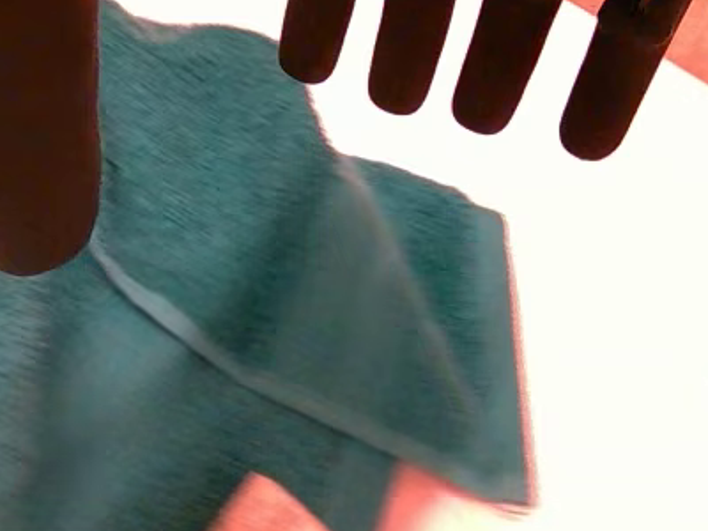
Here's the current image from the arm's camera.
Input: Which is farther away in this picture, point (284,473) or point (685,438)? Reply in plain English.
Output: Point (685,438), by depth.
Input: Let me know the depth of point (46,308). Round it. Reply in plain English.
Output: Depth: 0.21 meters.
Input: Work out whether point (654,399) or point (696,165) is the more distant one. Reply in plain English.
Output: Point (696,165) lies farther out.
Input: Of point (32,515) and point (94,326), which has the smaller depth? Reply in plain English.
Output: Point (32,515) is nearer.
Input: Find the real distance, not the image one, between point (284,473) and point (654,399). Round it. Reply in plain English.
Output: Somewhere around 0.16 meters.
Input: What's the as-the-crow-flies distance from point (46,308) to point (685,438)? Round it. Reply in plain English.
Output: About 0.24 meters apart.
